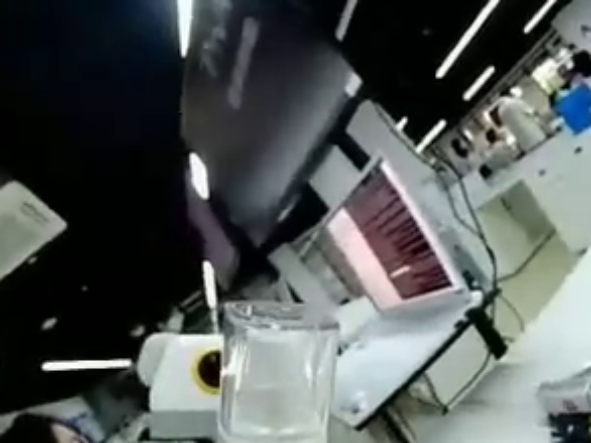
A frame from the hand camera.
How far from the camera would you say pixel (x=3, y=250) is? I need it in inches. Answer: 102.0 in
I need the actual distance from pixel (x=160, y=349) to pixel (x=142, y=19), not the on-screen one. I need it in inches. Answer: 87.1 in
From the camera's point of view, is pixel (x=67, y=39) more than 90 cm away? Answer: Yes
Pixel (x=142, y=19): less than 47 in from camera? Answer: No
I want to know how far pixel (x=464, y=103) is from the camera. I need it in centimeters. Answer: 531.7 cm
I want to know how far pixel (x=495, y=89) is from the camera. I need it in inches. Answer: 202.7 in
